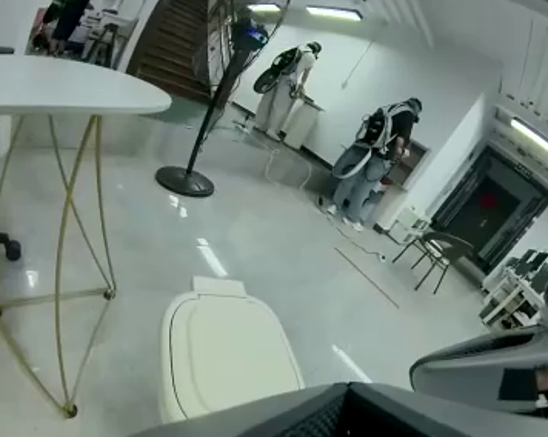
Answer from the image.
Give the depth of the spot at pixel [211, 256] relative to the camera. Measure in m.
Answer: 1.162 meters
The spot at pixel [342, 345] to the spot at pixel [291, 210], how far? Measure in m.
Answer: 1.407 meters
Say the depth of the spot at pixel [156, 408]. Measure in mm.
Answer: 499 millimeters
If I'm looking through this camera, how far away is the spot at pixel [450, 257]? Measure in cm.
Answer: 178.3 centimeters
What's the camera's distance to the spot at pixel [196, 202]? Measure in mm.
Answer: 1549 millimeters
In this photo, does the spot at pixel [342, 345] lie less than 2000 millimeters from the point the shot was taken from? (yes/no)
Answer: yes
